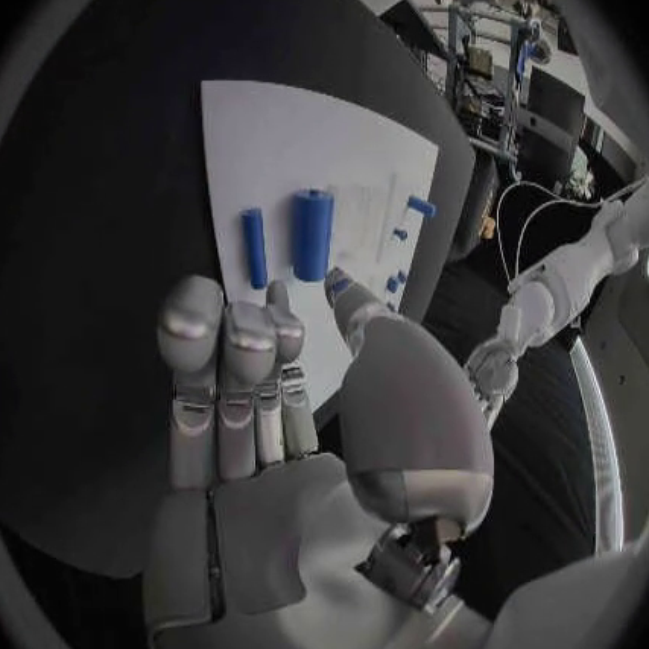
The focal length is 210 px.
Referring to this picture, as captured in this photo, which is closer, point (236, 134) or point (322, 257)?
point (236, 134)

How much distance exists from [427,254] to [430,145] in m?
0.26

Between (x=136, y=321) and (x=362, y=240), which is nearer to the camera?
(x=136, y=321)

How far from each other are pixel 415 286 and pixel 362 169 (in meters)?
0.39

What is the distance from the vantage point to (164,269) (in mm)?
111

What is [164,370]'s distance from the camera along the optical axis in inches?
5.47

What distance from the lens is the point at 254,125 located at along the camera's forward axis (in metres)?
0.11

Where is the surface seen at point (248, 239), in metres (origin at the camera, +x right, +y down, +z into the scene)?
(-0.052, -0.047, 0.131)

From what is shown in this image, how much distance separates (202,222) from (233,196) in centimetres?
2.5

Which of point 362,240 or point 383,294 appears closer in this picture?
point 362,240

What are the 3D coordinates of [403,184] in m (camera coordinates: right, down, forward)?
(0.114, -0.161, 0.258)

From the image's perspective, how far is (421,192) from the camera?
30.9 cm

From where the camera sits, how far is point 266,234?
15.6 cm

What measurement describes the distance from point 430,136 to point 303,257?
0.985 ft

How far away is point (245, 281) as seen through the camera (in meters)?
0.16

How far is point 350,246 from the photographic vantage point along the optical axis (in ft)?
0.78

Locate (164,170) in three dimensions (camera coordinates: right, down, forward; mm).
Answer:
(-92, -74, 85)

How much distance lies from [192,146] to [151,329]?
4.11 inches

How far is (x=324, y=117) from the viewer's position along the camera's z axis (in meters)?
0.14

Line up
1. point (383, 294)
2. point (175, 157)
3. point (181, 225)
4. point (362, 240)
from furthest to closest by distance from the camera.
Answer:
point (383, 294) → point (362, 240) → point (181, 225) → point (175, 157)

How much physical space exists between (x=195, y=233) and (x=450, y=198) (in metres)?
0.58

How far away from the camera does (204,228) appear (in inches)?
4.71

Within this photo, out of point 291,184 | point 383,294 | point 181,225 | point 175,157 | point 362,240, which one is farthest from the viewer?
point 383,294
